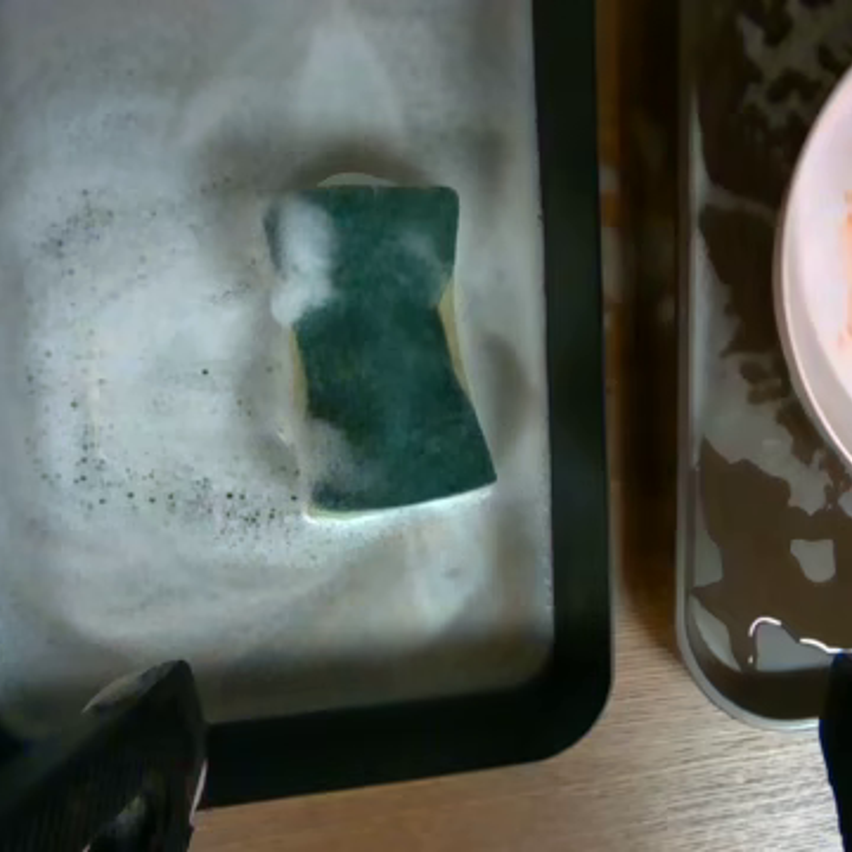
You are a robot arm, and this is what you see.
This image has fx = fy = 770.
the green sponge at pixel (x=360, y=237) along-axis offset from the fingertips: 0.14 m
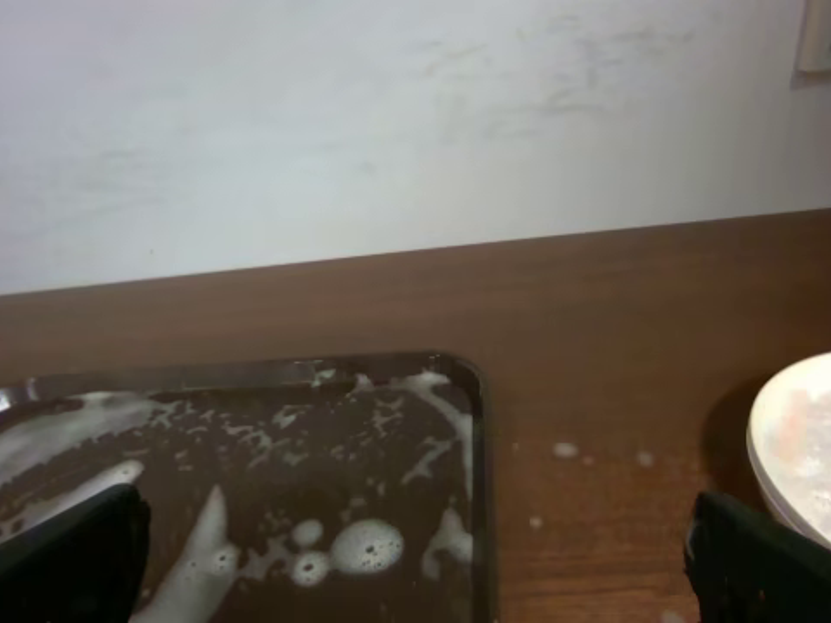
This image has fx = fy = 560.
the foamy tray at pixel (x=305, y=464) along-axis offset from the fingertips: 0.21 m
